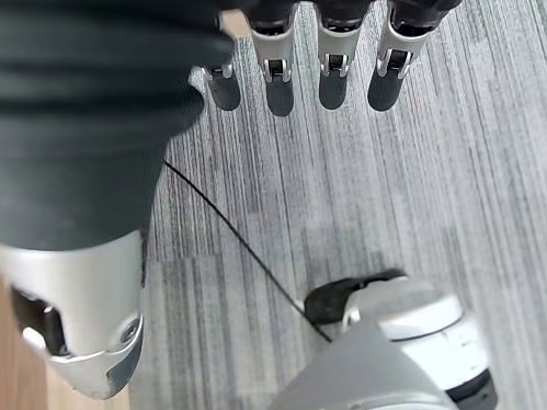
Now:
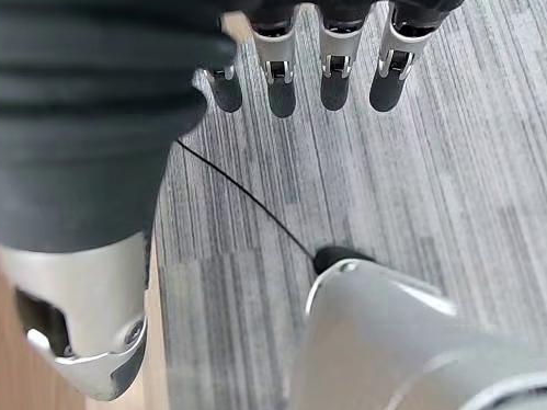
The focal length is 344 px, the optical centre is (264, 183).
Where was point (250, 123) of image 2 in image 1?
[216, 131]
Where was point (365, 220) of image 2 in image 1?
[321, 233]
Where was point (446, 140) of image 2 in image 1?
[400, 161]
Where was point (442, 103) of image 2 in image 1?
[399, 126]
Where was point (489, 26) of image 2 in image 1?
[448, 53]
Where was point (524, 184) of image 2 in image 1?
[466, 207]
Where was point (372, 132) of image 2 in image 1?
[333, 148]
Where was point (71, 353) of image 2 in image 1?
on the gripper
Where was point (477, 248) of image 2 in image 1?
[420, 263]
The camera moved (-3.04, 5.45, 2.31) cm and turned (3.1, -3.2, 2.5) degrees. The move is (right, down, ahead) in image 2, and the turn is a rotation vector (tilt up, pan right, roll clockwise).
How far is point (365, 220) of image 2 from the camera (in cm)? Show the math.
Same point in image 1: (321, 233)
Lens distortion: small
With the camera's turn undone = (321, 233) rotated by (-3.1, 3.2, -2.5) degrees = (344, 250)
Parallax in y = 250 - 220 = 30 px
Pixels from centre = 250 - 183 = 67 px
Depth = (focal length × move down - pixels from centre × move ahead) / parallax = (344 × 5.45 - 67 × 2.31) / 30 = (1874.8 - 154.77) / 30 = 1720.03 / 30 = 57.3 cm
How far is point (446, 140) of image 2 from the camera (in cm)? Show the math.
Same point in image 1: (400, 161)
Lens distortion: small
With the camera's turn undone = (400, 161) rotated by (-3.1, 3.2, -2.5) degrees = (422, 173)
Parallax in y = 173 - 140 = 33 px
Pixels from centre = 173 - 183 = -10 px
Depth = (focal length × move down - pixels from centre × move ahead) / parallax = (344 × 5.45 - (-10) × 2.31) / 33 = (1874.8 - (-23.1)) / 33 = 1897.9 / 33 = 57.5 cm
